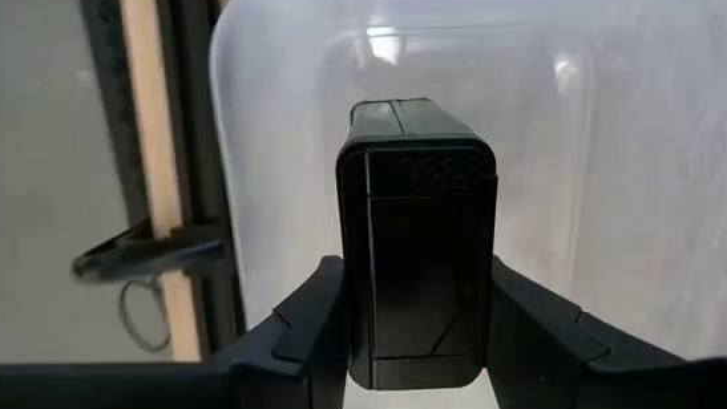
Question: Can you tell how far pixel (592, 7) is from the camera (centimetres)?
Answer: 17.4

Question: Can you tell how far pixel (657, 121) is from the camera (centimetres)?
Answer: 18.5

Question: Can you tell how far pixel (395, 65) is from the camera (centimetres)?
Answer: 19.0

Question: Can you tell how far pixel (558, 132) is from the camera (centimetres)?
Answer: 19.0

